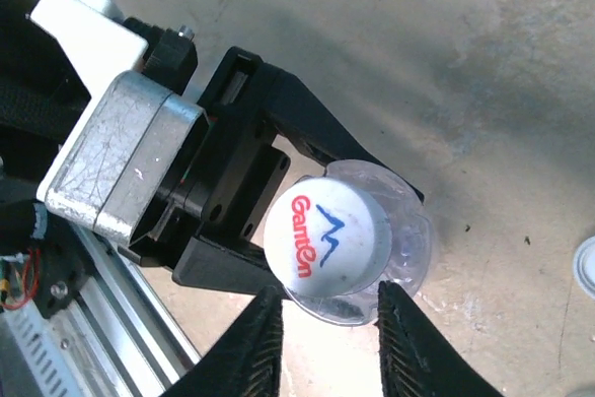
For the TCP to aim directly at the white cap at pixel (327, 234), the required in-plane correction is 1mm left and 11mm up.
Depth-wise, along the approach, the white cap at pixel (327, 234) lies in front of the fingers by 14mm.
